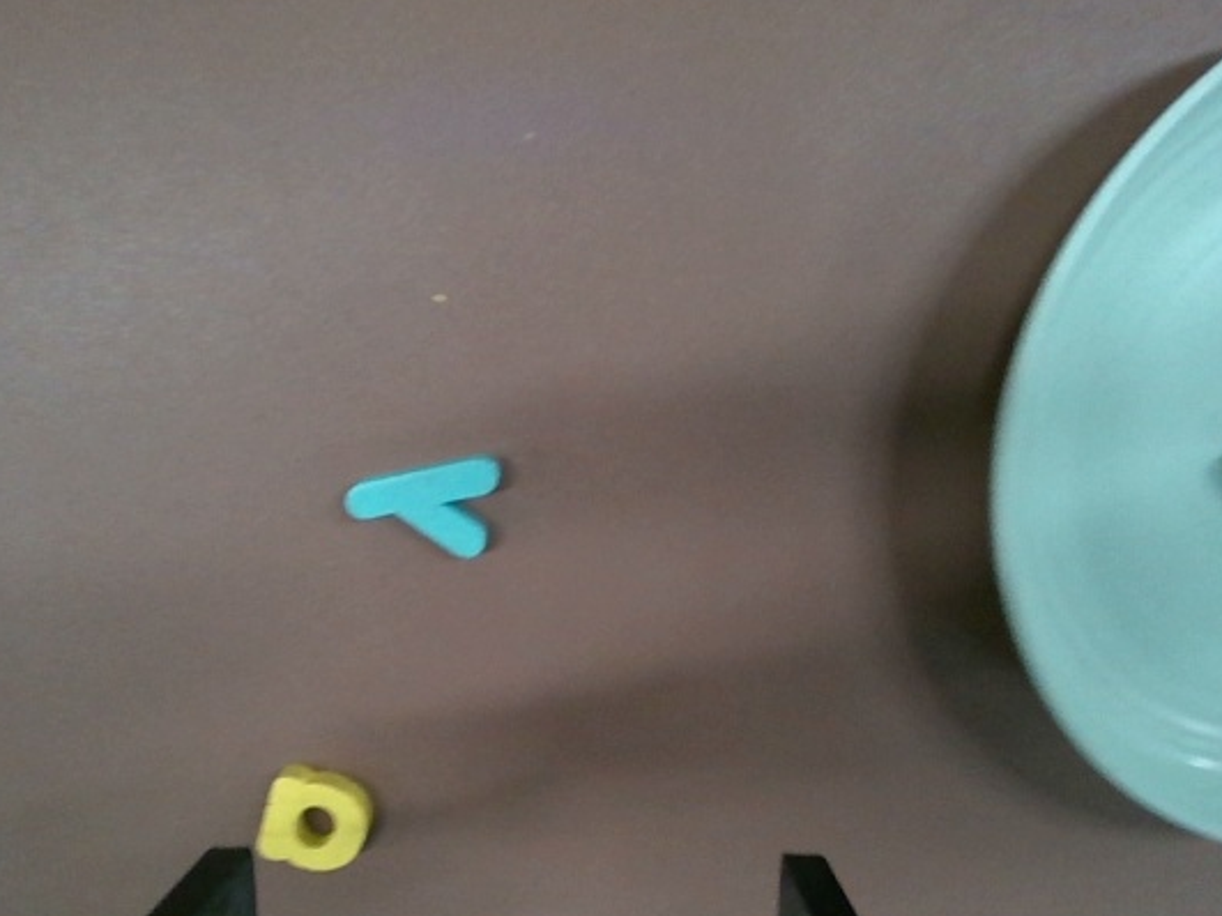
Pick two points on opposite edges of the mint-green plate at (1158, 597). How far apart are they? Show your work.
Real span ≈ 15.1 cm
Opposite edges: (1152, 125), (1152, 808)
Apparent span = 808 − 125 = 683 px
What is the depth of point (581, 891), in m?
0.237
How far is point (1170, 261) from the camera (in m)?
0.201
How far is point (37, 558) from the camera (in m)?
0.211
